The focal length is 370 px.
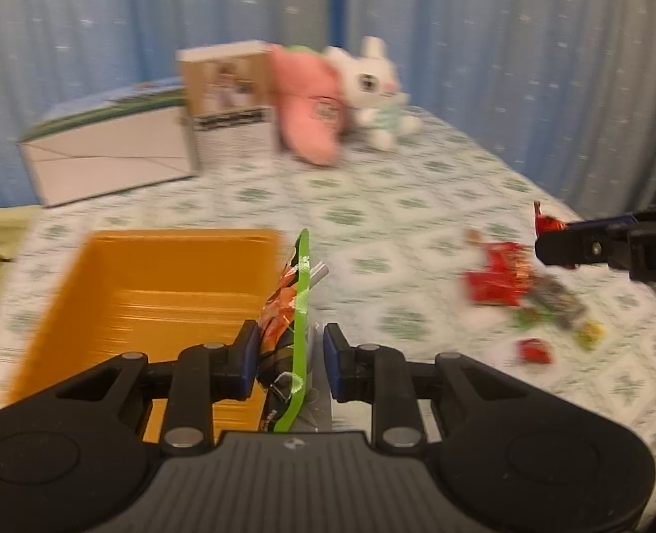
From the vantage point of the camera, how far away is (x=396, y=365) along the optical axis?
94 millimetres

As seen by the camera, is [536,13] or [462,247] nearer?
[462,247]

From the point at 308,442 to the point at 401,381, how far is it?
0.03 m

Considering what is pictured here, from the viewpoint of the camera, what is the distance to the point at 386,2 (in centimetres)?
63.0

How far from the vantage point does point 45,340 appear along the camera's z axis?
250mm

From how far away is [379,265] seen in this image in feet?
1.37

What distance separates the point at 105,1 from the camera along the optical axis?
56.3cm

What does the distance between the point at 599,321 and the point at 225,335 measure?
41.8 centimetres

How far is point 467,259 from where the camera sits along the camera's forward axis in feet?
1.40

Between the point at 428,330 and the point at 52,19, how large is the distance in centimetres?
100.1

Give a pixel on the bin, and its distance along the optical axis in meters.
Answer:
(164, 304), 0.364 meters

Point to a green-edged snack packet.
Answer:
(301,324)

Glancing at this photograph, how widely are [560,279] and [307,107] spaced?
0.46 m

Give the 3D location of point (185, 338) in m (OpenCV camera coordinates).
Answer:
(-0.135, 0.071, 0.336)

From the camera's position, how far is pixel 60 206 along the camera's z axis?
0.48m

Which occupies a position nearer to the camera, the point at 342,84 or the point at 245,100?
the point at 245,100

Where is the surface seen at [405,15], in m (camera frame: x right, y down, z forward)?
(0.178, -0.528, 0.654)

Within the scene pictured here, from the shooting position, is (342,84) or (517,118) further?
(517,118)

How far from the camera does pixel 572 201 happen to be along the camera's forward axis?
3.605ft
